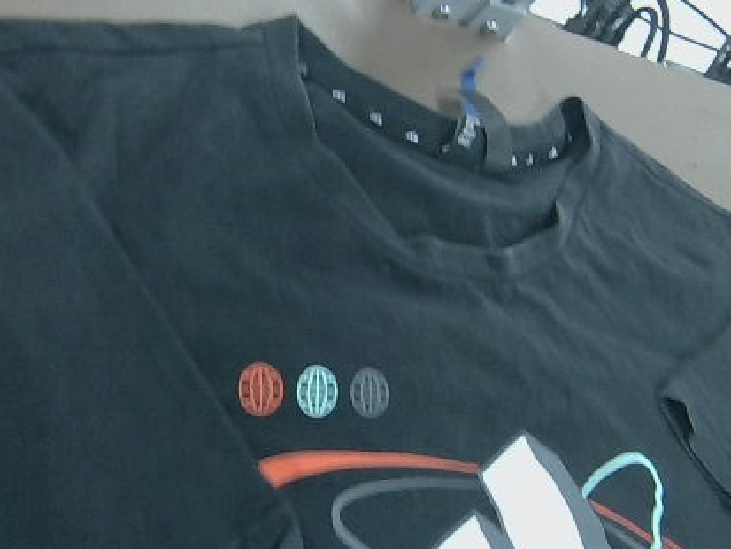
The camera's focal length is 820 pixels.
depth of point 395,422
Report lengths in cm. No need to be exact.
Point 395,422 sits about 32 centimetres away.
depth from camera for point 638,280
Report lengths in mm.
About 444 millimetres from the camera.
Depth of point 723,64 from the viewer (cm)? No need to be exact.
Close to 71 centimetres.
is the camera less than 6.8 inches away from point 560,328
no
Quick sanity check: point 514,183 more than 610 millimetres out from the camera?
no
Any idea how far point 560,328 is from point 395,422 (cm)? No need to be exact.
Straight line: 11 centimetres.
